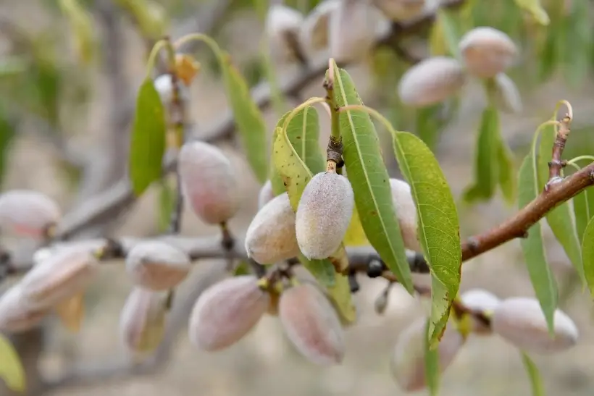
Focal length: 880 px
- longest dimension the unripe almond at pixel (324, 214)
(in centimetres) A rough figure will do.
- 3 cm
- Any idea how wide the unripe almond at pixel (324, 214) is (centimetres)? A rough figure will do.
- 2 cm
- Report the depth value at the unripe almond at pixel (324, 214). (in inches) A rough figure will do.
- 13 in
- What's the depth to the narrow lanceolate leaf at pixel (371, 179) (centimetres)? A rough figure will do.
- 34 cm
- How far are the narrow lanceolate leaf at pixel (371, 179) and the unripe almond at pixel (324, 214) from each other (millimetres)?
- 33 mm
